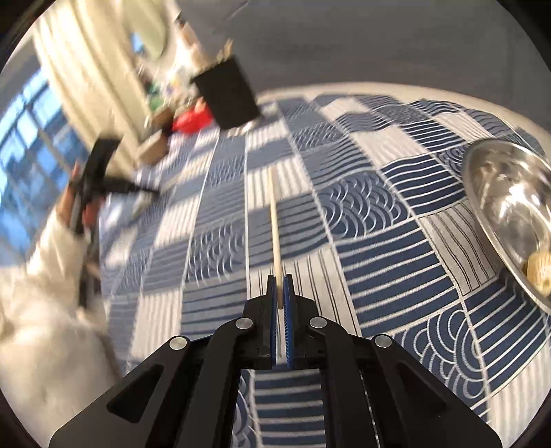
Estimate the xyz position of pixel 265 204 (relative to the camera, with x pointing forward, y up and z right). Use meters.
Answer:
(0.223, 0.026, -0.010)

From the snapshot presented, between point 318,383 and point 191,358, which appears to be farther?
point 318,383

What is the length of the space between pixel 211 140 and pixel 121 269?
34.8 cm

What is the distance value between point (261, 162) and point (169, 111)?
2.144 ft

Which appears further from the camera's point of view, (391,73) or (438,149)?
(391,73)

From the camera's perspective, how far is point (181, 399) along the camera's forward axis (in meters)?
0.047

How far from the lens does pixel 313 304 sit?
95mm

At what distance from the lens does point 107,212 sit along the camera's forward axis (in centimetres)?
50.4

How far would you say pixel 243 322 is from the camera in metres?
0.078

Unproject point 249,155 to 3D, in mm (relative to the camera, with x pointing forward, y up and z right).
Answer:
(317, 116, -40)

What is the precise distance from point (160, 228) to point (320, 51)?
0.510 m

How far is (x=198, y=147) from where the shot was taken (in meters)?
0.463

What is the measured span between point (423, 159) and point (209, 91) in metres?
0.381

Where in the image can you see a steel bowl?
[510, 214]

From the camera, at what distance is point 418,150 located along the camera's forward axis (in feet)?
0.613

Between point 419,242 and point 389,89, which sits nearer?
point 419,242

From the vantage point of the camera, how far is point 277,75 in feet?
1.674

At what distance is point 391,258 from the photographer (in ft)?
0.436

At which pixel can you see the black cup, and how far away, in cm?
[226,93], 34.4 cm
